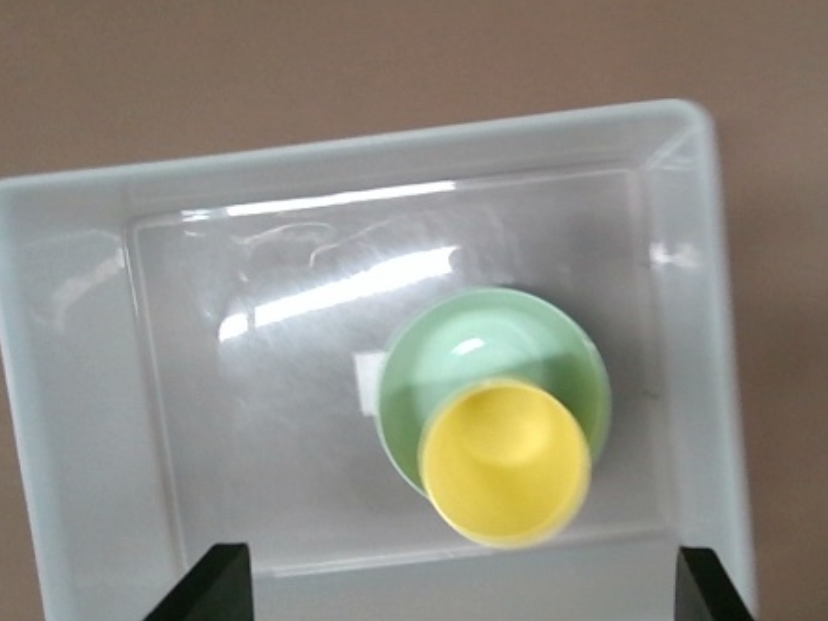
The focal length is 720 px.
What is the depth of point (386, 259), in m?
0.41
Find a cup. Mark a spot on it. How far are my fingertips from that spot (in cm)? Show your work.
Where the fingertips would meet: pixel (464, 590), depth ≈ 16.4 cm
Cup: pixel (505, 463), depth ≈ 35.8 cm
Forward = object depth − fingertip depth = 35.8 − 16.4 = 19.4 cm
Right of the fingertips ≈ 0.8 cm
Down from the fingertips ≈ 1.0 cm
Distance = √(forward² + right² + down²) = √(19.4² + 0.8² + 1.0²) = 19.4 cm
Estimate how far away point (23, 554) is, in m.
0.42
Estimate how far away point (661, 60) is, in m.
0.40
